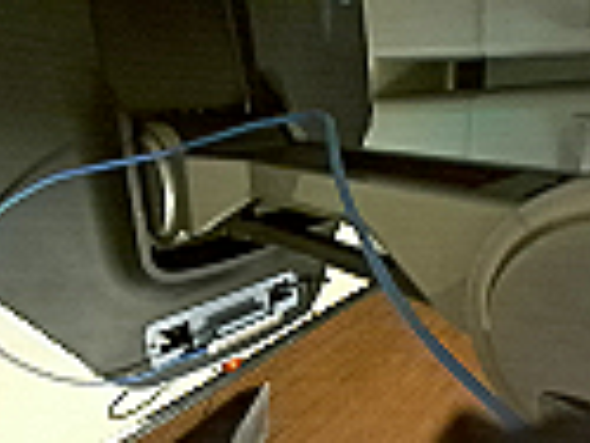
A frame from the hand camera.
(1) depth check: pixel <441, 299> vs pixel <446, 115>, which is farther
Solution: It's pixel <446, 115>.
(2) What is the Euclidean distance between pixel <441, 299> and pixel <59, 91>?
Solution: 15.3 inches
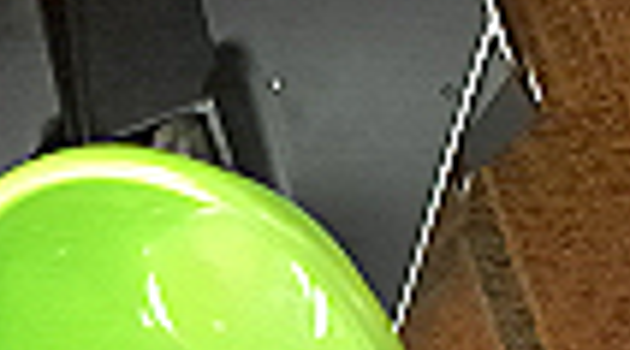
(3) depth check: the green bowl near <157, 305> vs pixel <169, 50>, which is farther
Solution: It's pixel <169, 50>.
(4) What is the Euclidean distance between pixel <288, 216> and the green bowl near <157, 305>?
Solution: 2.6 inches
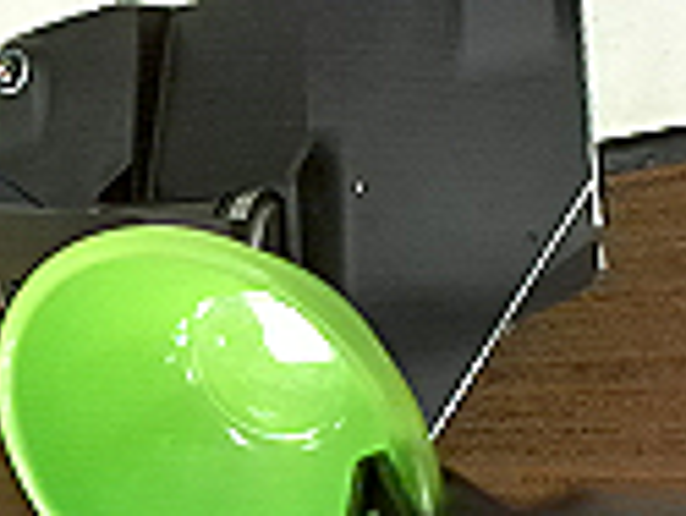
(5) depth check: the green bowl near <211, 392> vs pixel <200, 96>, which is farther
Solution: It's pixel <200, 96>.
(6) What is the Euclidean distance between pixel <551, 266> and the green bowl near <211, 392>?
Solution: 11.7 inches
